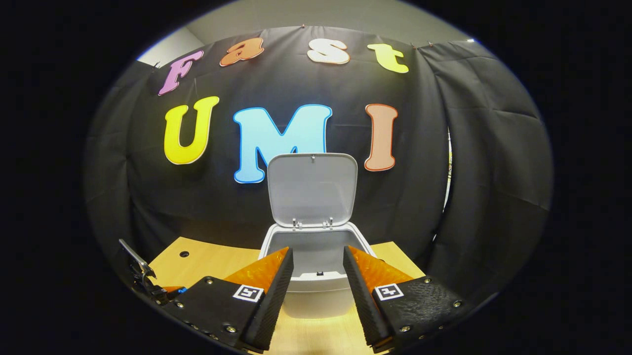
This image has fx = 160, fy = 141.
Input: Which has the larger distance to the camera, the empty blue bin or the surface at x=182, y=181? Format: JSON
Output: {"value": null}
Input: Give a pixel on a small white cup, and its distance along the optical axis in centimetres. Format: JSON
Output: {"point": null, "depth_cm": null}
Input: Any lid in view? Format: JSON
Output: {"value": true}
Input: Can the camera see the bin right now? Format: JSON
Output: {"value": true}
